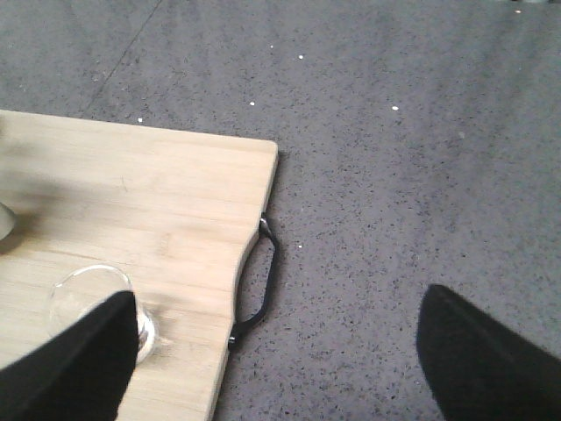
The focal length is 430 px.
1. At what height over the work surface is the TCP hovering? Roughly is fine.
The drop is 19cm.
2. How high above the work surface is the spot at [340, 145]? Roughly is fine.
Its height is 0cm.
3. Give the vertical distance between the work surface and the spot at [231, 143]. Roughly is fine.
Its height is 2cm.
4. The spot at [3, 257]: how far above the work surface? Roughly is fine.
Its height is 2cm.
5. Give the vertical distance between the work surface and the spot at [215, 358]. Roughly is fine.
It's 2cm up.
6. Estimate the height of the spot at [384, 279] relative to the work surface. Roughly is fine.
Its height is 0cm.
